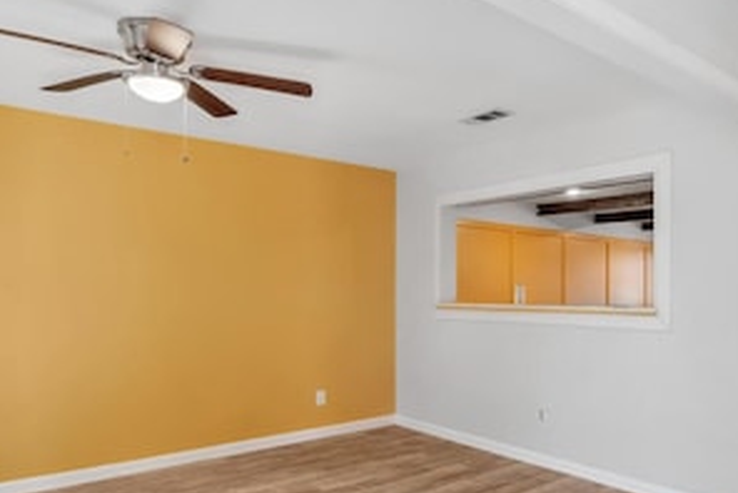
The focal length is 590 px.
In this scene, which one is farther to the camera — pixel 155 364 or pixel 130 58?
pixel 155 364

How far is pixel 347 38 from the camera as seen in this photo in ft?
9.77

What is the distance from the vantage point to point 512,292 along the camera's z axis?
6559 millimetres

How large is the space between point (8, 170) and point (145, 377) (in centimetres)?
162

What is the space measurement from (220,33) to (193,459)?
10.8ft

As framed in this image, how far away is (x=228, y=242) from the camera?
206 inches

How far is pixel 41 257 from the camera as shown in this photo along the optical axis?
4.67 meters

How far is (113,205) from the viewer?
4877mm

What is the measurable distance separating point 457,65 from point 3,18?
2.01 m

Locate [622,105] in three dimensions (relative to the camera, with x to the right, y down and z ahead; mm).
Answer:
(1667, -917, 3629)

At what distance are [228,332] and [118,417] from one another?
0.95m

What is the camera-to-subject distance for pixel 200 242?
16.8ft

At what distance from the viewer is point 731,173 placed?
3022 millimetres

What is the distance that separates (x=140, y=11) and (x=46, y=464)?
318 cm

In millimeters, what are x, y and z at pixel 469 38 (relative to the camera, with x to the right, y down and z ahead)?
(513, -967, 2825)

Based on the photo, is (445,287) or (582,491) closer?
(582,491)

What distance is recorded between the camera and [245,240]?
530cm

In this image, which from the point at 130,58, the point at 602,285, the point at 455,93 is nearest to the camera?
the point at 130,58

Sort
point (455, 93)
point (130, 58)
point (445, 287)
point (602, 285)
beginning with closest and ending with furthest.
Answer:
point (130, 58) < point (455, 93) < point (445, 287) < point (602, 285)

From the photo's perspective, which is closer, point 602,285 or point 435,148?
point 435,148

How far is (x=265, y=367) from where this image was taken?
5.29 meters

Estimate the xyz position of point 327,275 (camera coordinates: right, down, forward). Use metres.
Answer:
(-0.28, 0.29, 5.62)

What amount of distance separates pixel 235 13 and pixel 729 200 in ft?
8.81
